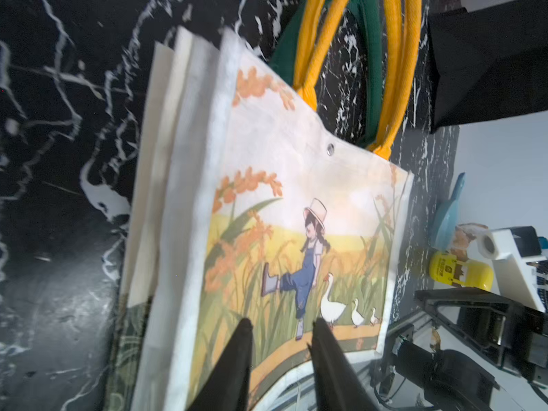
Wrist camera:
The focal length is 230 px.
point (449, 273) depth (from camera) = 55 centimetres
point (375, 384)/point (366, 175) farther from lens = Point (375, 384)
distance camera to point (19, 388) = 13 centimetres
